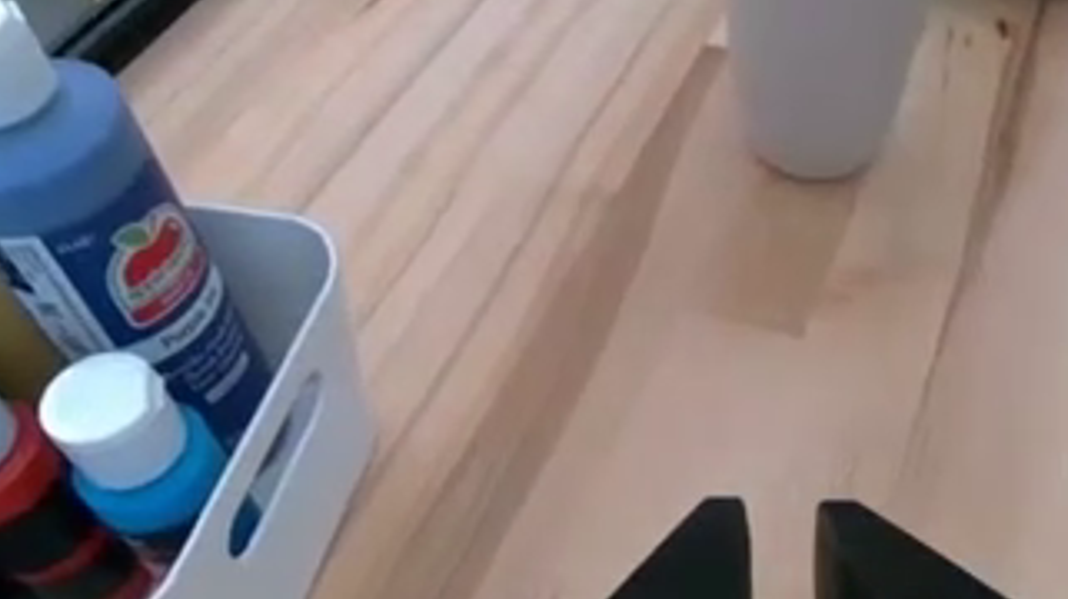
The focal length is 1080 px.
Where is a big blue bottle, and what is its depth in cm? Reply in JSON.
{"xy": [31, 154], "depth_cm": 24.7}
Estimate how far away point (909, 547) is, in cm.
9.2
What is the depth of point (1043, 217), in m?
0.42
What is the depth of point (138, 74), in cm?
48.8
